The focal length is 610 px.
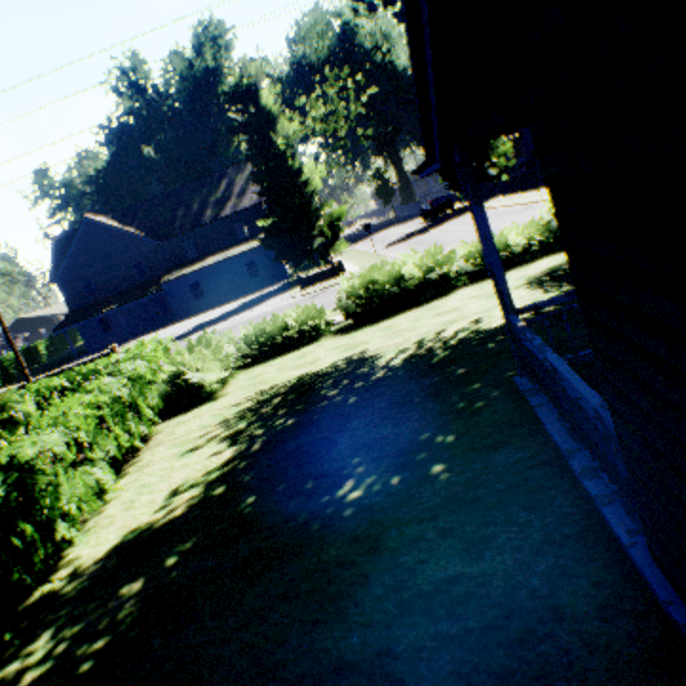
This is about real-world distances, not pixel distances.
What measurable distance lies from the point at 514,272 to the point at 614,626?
15051 millimetres

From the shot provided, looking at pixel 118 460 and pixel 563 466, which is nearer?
pixel 563 466

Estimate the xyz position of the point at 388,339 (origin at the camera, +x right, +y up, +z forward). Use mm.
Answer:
(1142, 74, 15968)

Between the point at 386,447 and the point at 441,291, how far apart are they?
37.4 ft

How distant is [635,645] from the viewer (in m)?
4.29

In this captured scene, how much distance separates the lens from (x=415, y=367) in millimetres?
12596

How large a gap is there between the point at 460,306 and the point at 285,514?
1001cm

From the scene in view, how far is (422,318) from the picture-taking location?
16971 mm

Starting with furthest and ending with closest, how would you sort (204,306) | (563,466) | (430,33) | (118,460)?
1. (204,306)
2. (118,460)
3. (563,466)
4. (430,33)

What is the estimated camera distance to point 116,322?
180 feet

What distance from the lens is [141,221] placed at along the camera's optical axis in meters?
56.3

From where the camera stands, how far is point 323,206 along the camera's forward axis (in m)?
43.9

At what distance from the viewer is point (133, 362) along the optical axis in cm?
1628

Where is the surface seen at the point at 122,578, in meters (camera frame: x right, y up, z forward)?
(-2.94, -3.14, 7.78)

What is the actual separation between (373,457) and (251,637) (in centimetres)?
365

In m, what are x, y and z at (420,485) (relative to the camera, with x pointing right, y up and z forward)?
(0.94, -1.77, 7.56)

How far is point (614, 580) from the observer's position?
4.95 m

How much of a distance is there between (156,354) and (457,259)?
995 cm

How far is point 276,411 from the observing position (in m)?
13.0

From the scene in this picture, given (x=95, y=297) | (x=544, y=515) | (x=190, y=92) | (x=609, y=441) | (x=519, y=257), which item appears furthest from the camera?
(x=190, y=92)

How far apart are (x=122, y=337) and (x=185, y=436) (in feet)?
148

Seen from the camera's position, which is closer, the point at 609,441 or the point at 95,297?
the point at 609,441

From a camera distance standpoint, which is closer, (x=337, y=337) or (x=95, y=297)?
(x=337, y=337)
